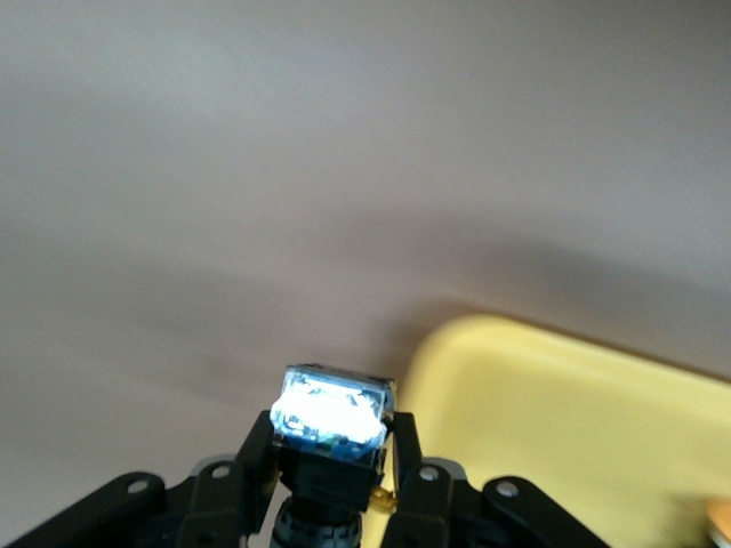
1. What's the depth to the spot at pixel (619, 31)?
In this image, the depth of the spot at pixel (619, 31) is roughly 0.207 m.
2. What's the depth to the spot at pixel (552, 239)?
In this image, the depth of the spot at pixel (552, 239) is roughly 0.234 m.
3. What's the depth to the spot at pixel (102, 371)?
In this image, the depth of the spot at pixel (102, 371) is roughly 0.272 m.
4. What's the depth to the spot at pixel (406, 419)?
In this image, the depth of the spot at pixel (406, 419) is roughly 0.149 m.
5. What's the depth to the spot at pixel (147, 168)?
In this image, the depth of the spot at pixel (147, 168) is roughly 0.237 m.
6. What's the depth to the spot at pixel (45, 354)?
In this image, the depth of the spot at pixel (45, 354) is roughly 0.271 m.
